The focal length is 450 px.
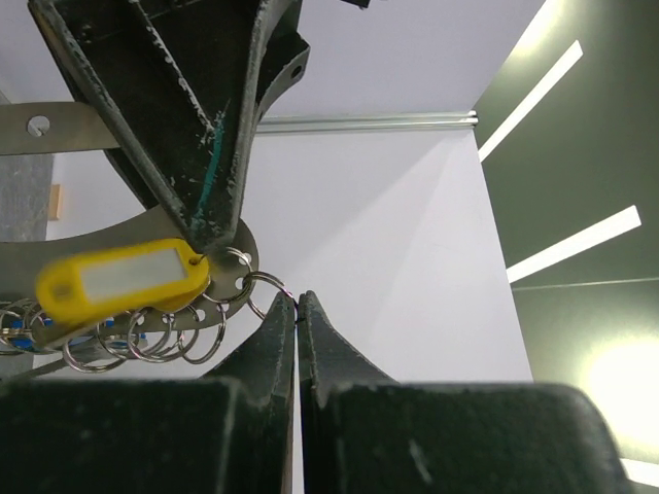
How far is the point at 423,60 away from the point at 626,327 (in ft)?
4.501

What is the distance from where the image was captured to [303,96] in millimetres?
920

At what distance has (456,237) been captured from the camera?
96.4 cm

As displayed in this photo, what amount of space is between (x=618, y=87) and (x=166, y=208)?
218.5cm

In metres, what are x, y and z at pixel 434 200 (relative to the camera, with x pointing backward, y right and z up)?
(-0.988, 0.226, 0.102)

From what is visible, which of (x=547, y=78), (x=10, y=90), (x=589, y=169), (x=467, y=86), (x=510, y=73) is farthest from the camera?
(x=510, y=73)

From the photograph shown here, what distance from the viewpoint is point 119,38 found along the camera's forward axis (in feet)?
0.418

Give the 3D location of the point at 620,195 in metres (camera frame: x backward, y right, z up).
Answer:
(-1.780, 1.120, 0.201)

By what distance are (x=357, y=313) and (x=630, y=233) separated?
1.382 m

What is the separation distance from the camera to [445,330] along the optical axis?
89.0 cm

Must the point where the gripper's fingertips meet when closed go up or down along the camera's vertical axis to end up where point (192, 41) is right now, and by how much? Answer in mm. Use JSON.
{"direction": "up", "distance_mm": 80}

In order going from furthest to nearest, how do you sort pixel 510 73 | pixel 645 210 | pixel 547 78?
pixel 510 73 → pixel 547 78 → pixel 645 210

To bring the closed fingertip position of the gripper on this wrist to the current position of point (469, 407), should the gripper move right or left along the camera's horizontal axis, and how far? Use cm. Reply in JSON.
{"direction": "right", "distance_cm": 2.1}

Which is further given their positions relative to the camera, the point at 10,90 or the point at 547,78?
the point at 547,78

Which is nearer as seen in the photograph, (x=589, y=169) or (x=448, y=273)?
(x=448, y=273)

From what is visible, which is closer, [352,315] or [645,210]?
[352,315]

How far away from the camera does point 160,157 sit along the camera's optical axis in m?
0.123

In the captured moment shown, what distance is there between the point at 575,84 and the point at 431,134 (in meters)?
1.411

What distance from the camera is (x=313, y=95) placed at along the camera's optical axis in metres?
0.919

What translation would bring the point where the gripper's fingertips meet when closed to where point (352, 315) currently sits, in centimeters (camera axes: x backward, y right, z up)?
(-72.8, 5.5, -11.7)

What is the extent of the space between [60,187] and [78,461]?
1.019 meters

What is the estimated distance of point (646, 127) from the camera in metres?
1.704

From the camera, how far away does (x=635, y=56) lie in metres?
1.777

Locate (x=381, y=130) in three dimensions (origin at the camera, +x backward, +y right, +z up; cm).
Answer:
(-102.8, 11.7, 26.7)

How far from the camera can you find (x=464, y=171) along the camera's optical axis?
1.024m

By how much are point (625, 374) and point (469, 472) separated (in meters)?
1.998

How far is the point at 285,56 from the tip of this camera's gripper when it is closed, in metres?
0.112
